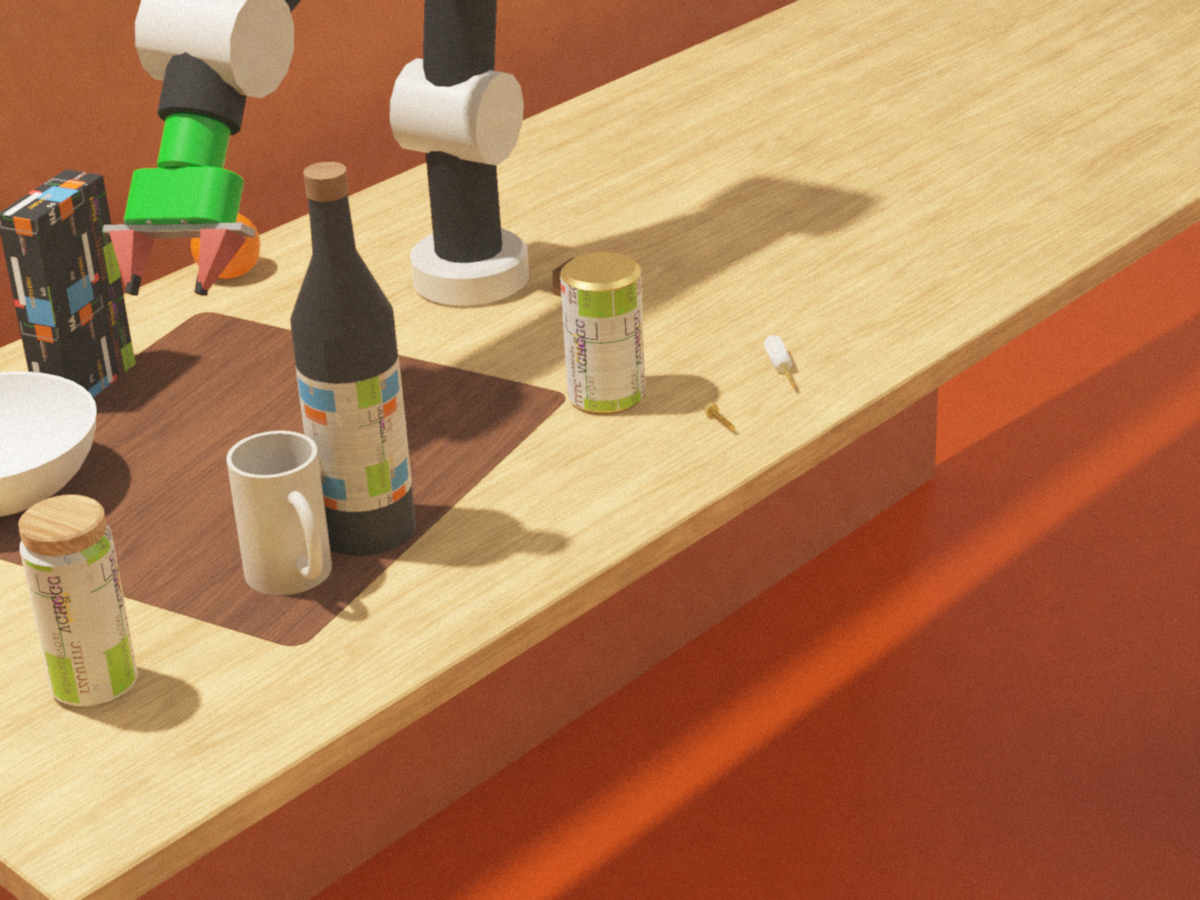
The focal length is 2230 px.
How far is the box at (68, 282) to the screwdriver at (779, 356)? 2.0 ft or so.
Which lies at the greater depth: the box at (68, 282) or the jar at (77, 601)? The box is deeper.
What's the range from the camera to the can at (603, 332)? Maybe 6.0 ft.
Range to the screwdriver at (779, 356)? The screwdriver at (779, 356) sits about 6.2 ft away.
